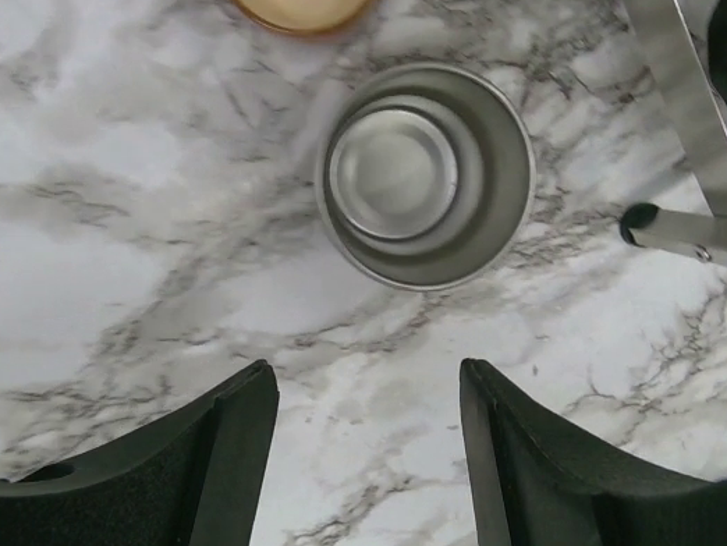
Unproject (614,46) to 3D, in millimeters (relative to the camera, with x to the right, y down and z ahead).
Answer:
(124, -111, 266)

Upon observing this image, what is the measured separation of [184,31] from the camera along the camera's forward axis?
0.25 metres

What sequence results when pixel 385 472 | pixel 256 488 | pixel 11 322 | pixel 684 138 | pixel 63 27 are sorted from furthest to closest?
pixel 385 472 → pixel 11 322 → pixel 63 27 → pixel 684 138 → pixel 256 488

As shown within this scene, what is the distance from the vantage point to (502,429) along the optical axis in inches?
3.68

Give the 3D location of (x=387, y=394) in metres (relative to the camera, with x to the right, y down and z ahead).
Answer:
(0.013, 0.066, 0.292)

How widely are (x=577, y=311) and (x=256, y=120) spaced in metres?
0.19

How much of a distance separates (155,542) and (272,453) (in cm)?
23.1

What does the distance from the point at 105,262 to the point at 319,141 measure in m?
0.12

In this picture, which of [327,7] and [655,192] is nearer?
[327,7]

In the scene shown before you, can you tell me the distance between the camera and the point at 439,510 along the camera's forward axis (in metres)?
0.31

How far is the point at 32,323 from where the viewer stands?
270 mm

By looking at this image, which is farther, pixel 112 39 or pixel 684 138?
pixel 112 39

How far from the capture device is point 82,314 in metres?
0.27

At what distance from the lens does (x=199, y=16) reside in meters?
0.25

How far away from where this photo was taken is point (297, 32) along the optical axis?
20.4 centimetres

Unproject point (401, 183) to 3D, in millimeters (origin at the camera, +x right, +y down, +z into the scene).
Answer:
(19, -44, 270)

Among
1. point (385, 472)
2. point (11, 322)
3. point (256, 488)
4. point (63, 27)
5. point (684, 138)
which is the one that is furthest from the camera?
point (385, 472)

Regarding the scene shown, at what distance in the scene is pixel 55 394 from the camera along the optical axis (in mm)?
278

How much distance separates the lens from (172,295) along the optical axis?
27.3 centimetres

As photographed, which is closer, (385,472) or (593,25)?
(593,25)

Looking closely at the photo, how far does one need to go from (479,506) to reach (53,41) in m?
0.26

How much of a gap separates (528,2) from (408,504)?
0.27 m

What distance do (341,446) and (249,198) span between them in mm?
140
